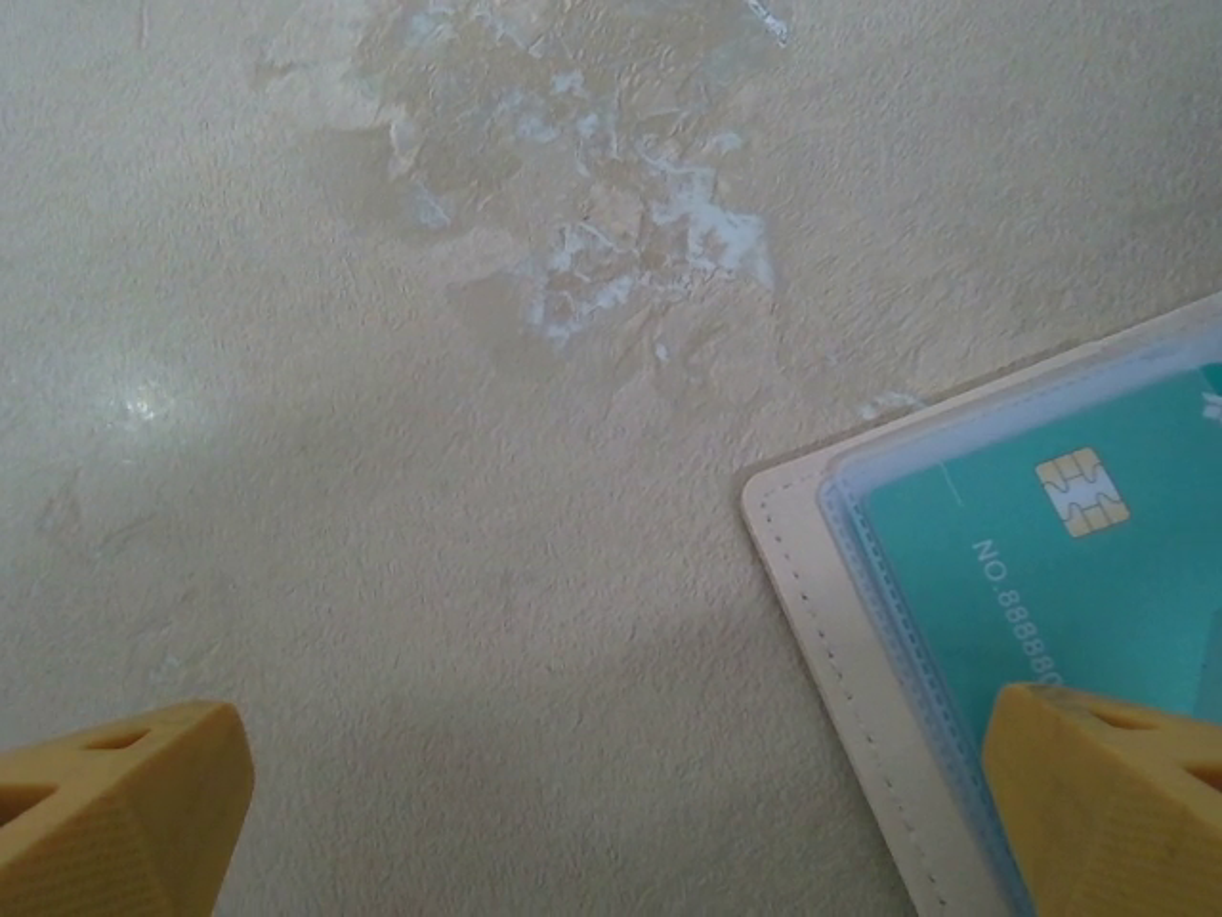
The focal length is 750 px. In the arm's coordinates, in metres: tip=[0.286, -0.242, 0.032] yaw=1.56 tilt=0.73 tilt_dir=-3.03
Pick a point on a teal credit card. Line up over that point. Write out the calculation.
Teal credit card: at (1054, 554)
Where the gripper would land: (621, 715)
Offset right in the picture ≈ 0.061 m
Offset up in the picture ≈ 0.022 m
Picture right, in the arm's axes = (cos(yaw), sin(yaw)) = (cos(1.56), sin(1.56)) = (0.011, 1.000)
Picture up, in the arm's axes = (-sin(yaw), cos(yaw)) = (-1.000, 0.011)
Move = offset right × picture right + offset up × picture up = 0.061 × (0.011, 1.000) + 0.022 × (-1.000, 0.011) = (-0.021, 0.061) m
Goal = tip + move = (0.286, -0.242) + (-0.021, 0.061) = (0.265, -0.181) m
Distance to move = √((-0.021)² + 0.061²) = 0.065 m
Already lined up (within 0.02 m)? 0.065 ≥ 0.02, so no
